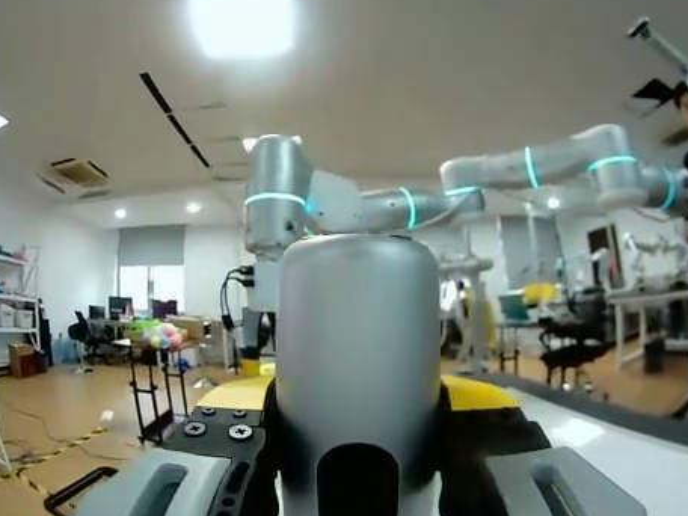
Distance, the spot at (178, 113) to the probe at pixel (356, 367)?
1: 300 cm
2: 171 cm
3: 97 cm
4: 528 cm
1

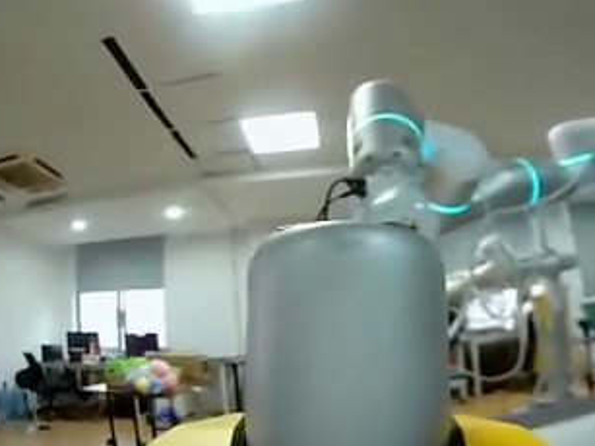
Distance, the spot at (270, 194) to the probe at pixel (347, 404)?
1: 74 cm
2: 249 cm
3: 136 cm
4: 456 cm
4

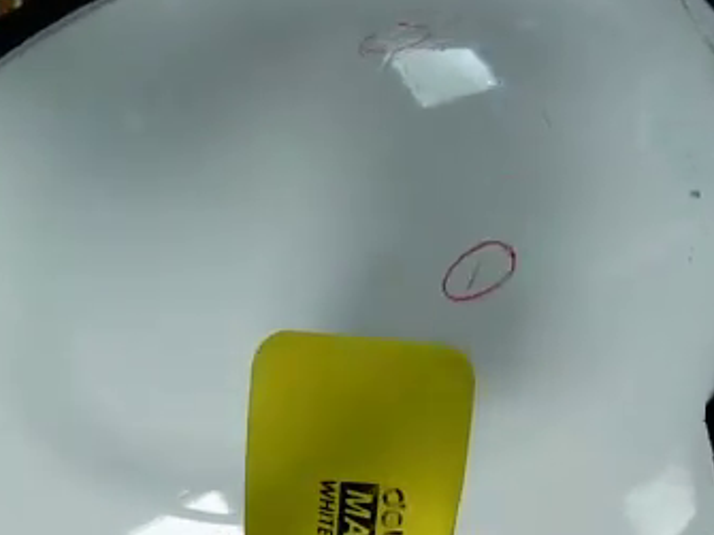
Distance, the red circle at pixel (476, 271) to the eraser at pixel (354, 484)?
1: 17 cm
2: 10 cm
1

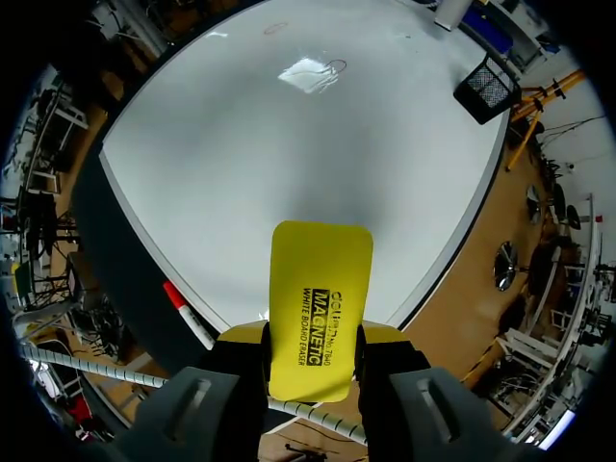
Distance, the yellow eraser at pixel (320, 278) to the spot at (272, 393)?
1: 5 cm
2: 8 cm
2

